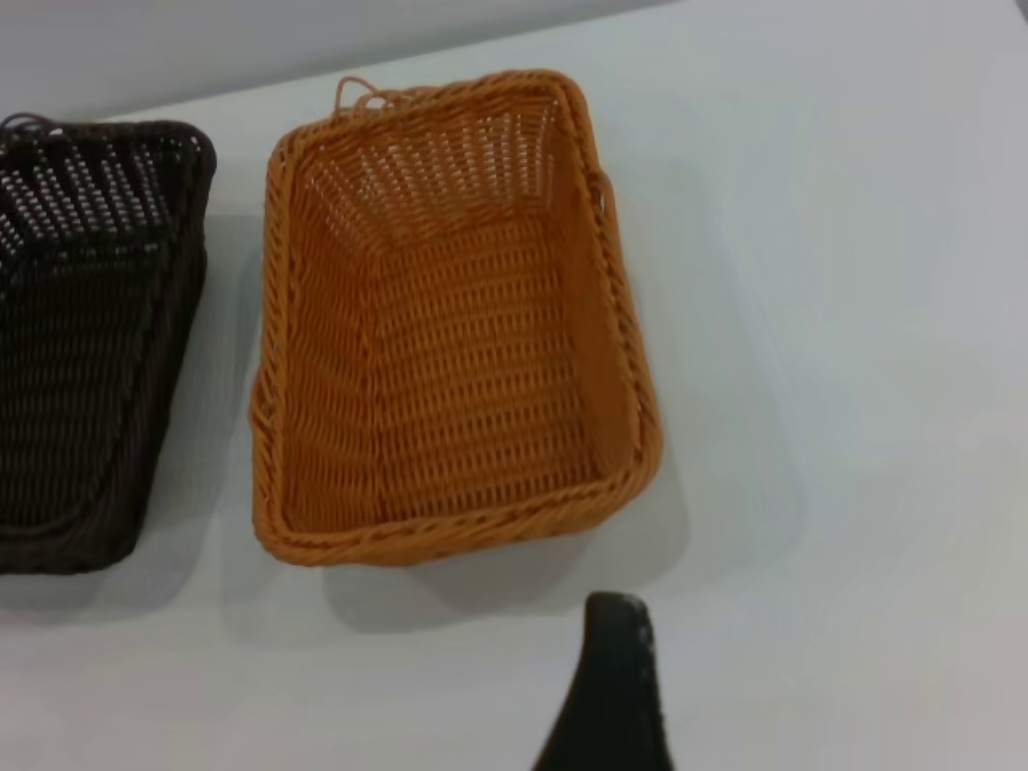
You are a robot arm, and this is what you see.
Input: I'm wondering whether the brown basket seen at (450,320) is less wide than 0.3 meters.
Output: yes
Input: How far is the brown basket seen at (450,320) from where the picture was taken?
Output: 60.4 centimeters
